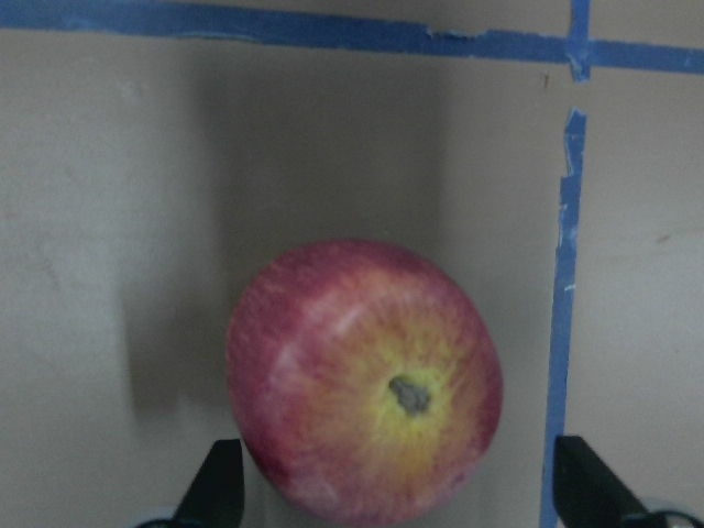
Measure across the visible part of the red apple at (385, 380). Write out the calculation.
Real size ≈ 7.1 cm
Edges: (229, 391), (501, 373)
Size in the image = sqrt((501 - 229)^2 + (391 - 373)^2) = 273 px
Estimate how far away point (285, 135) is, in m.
0.164
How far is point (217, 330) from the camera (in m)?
0.167
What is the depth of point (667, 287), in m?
0.226
